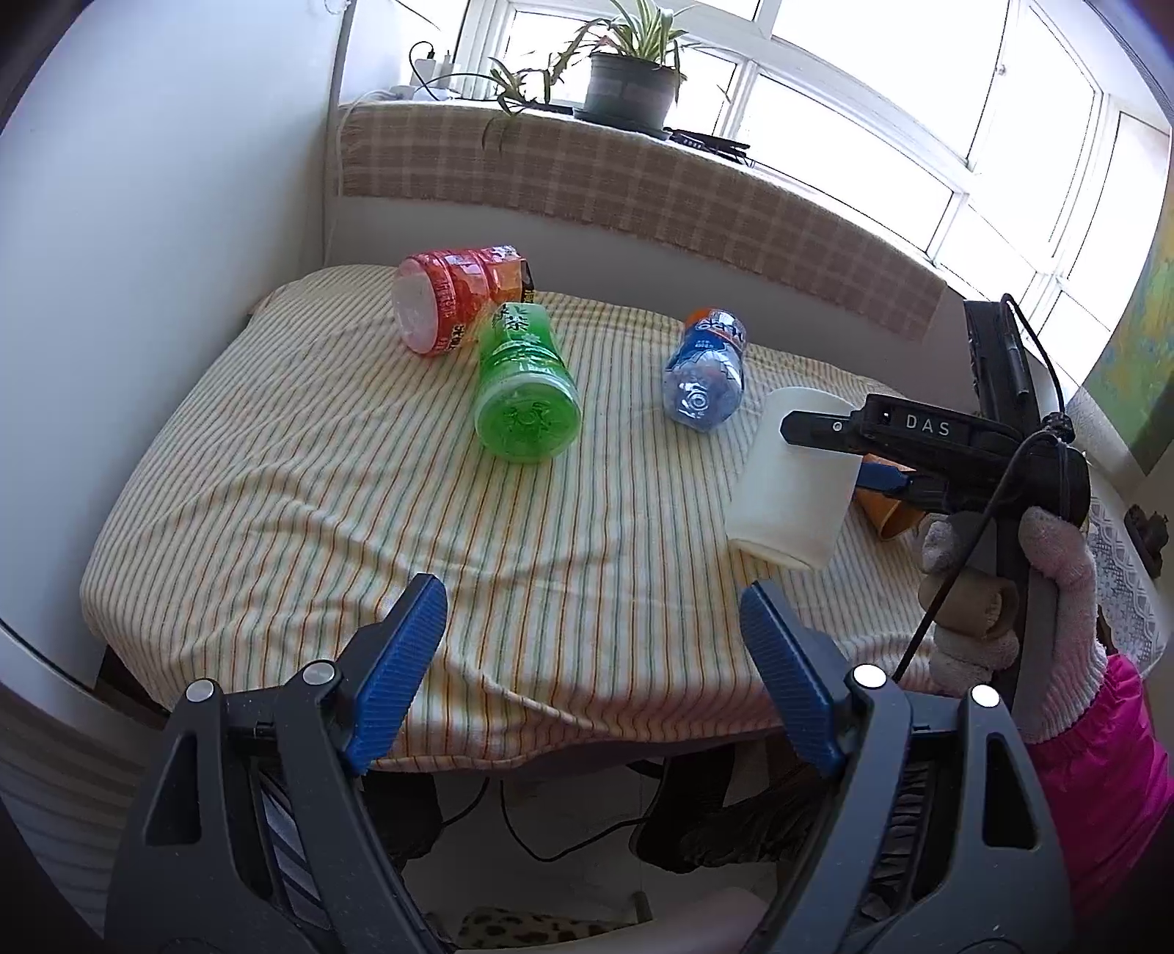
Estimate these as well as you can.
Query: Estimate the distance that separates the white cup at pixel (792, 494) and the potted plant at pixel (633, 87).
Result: About 565 millimeters.
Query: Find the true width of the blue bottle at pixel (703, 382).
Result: About 56 millimeters.
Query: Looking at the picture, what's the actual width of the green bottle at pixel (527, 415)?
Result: About 55 millimeters.
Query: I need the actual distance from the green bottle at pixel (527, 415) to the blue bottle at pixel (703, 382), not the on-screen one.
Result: About 133 millimeters.
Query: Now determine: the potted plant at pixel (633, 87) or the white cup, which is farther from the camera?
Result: The potted plant.
